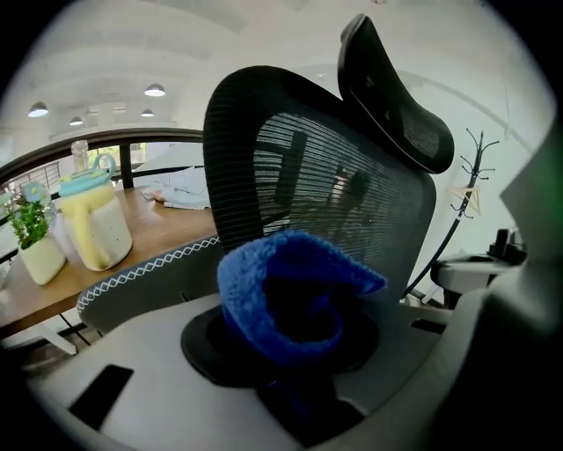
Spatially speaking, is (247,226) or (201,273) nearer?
(247,226)

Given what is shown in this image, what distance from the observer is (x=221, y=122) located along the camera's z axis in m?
0.07

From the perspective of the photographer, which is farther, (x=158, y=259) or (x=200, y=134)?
(x=200, y=134)

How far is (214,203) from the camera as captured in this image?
0.09 m

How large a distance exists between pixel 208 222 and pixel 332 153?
0.35m

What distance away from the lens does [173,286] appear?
5.93 inches

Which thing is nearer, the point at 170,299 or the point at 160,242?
the point at 170,299

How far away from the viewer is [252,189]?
0.321ft

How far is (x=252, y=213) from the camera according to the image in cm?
10.9

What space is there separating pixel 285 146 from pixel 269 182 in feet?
0.11

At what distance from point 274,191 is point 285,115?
0.07 meters

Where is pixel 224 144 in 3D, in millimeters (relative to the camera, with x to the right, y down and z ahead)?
(-38, -54, 80)

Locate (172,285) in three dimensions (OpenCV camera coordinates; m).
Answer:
(-0.151, 0.089, 0.148)

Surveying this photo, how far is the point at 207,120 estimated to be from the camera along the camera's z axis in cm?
6.9

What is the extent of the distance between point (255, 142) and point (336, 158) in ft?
0.28

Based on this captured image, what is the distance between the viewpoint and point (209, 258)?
0.18m

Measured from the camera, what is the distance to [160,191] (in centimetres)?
35.5

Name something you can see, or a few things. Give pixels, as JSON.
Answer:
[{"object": "cloth", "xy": [289, 290]}]
